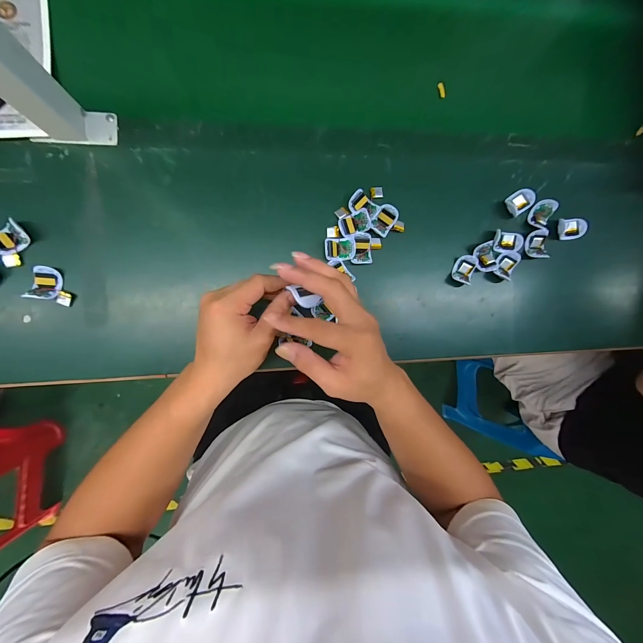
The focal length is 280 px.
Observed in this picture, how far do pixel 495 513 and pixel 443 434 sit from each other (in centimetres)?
8.8

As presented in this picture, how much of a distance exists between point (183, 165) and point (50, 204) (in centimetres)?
16.9

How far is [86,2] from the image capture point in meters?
0.36

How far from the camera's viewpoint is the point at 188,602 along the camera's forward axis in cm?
17.2

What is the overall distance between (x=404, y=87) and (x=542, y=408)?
74.6cm

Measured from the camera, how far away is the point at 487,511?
0.989 ft

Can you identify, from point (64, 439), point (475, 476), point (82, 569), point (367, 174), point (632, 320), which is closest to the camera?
point (82, 569)

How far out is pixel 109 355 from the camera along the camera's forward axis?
371 millimetres

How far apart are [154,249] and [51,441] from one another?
1.10 m

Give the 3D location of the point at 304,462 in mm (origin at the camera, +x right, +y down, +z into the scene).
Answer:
(-20, 166, 330)

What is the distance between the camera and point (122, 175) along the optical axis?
35.8cm

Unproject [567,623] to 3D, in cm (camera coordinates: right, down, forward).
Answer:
(17.0, 20.9, 19.5)

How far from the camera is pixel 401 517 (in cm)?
24.8

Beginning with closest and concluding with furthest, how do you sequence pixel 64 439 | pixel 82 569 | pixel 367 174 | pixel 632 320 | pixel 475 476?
pixel 82 569 → pixel 475 476 → pixel 367 174 → pixel 632 320 → pixel 64 439

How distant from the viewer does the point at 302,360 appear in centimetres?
25.8

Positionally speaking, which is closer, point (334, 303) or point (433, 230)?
point (334, 303)

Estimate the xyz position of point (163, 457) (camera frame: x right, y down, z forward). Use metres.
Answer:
(-0.162, 0.138, 0.287)

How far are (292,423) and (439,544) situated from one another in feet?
0.76

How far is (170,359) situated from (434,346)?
37.5 cm

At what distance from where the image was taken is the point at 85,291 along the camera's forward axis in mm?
361

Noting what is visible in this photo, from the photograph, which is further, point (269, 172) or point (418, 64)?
point (418, 64)

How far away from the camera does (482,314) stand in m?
0.43

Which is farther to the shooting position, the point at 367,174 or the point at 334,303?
the point at 367,174
